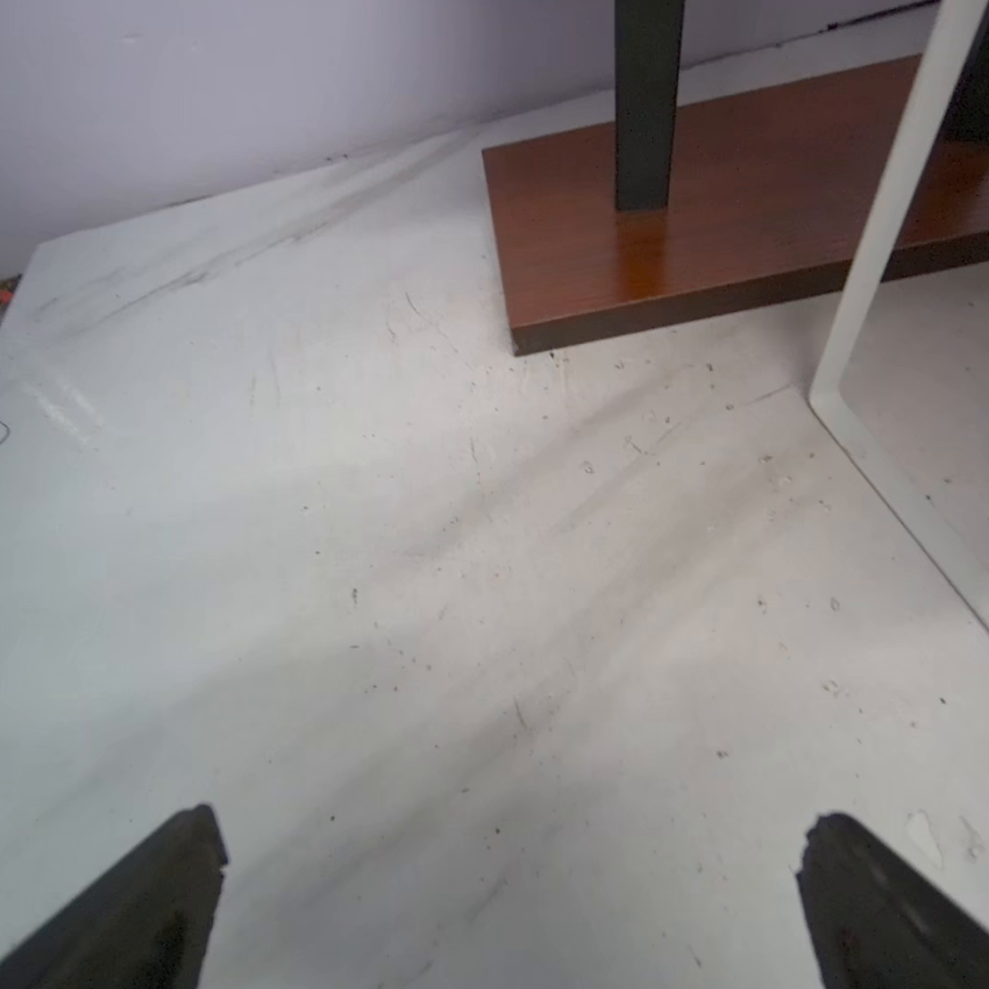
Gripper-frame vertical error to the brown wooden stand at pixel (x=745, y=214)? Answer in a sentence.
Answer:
In the tool frame, the up-or-down offset from the tool line to the brown wooden stand at pixel (x=745, y=214) is 7.6 cm up.
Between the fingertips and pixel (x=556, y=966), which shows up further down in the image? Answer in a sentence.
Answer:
In the image, pixel (x=556, y=966) appears further down.
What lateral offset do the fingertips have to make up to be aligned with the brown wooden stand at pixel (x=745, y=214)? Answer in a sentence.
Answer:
Taken left-right from the claw, the brown wooden stand at pixel (x=745, y=214) is located 10.3 cm right.
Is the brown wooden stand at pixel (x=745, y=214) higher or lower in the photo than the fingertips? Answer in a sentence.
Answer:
The brown wooden stand at pixel (x=745, y=214) is higher in the photo.
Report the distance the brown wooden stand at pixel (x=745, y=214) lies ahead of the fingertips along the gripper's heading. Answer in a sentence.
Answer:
The forward distance from the fingertips along the gripper's pointing direction to the brown wooden stand at pixel (x=745, y=214) is 24.0 cm.
